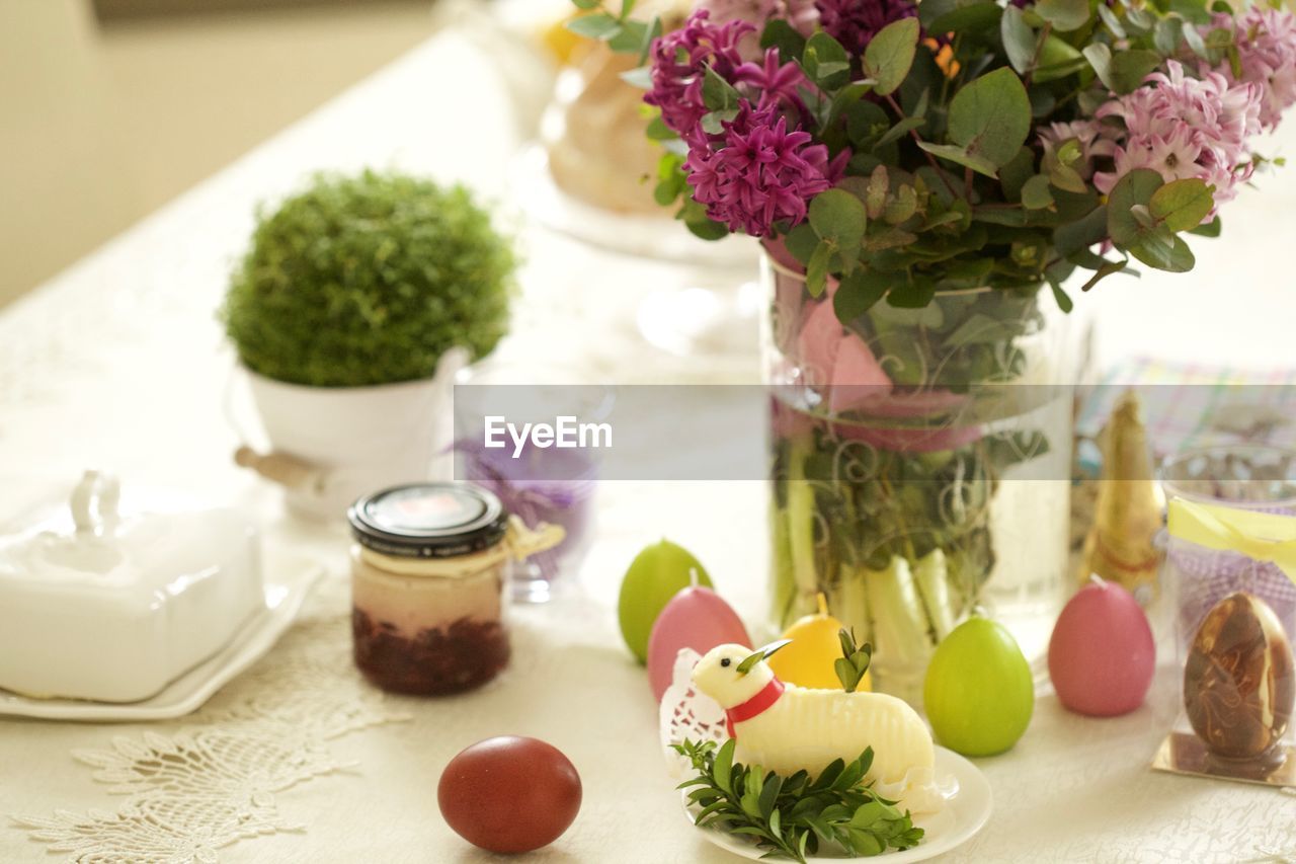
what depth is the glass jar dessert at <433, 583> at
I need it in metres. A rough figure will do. 1.08 metres.
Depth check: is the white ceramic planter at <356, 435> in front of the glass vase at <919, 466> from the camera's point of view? No.
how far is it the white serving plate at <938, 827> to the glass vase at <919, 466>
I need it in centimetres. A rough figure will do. 17 centimetres.
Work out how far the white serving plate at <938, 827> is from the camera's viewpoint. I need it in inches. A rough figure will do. 38 inches.
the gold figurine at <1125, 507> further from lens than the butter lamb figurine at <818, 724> Yes.
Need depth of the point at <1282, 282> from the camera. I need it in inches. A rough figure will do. 61 inches.
